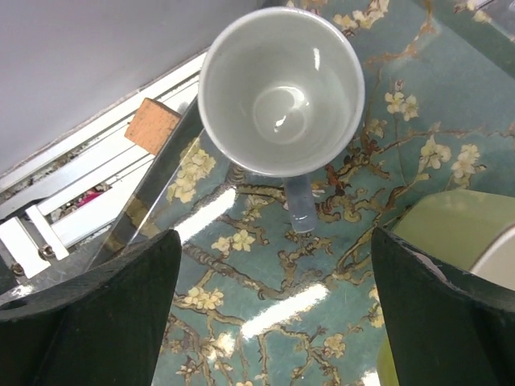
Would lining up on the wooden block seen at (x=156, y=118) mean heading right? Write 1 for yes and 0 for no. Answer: 0
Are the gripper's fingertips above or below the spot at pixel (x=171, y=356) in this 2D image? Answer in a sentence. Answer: In the 2D image, the gripper's fingertips are above the spot at pixel (x=171, y=356).
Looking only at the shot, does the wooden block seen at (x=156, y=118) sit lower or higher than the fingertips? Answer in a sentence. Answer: The wooden block seen at (x=156, y=118) is higher in the shot.
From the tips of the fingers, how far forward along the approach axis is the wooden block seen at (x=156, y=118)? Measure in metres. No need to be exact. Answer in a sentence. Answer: Measured along the approach axis, the fingertips are short of the wooden block seen at (x=156, y=118) by 0.10m.
